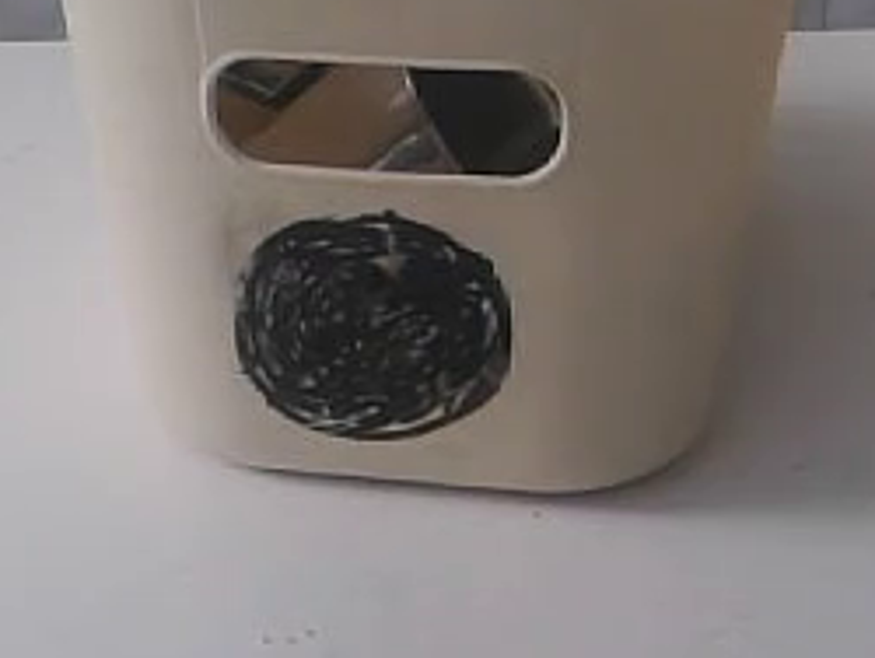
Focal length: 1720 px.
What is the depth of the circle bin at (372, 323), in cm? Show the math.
True size ≈ 15.6 cm
Edge pixels: (85, 106), (771, 106)
Size in pixels = 771 − 85 = 686 px
Depth = focal length × true size / size in pixels = 1720 × 15.6 / 686 = 39.1 cm
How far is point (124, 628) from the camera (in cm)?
40.0
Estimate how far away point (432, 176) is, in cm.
38.0
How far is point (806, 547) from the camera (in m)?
0.421
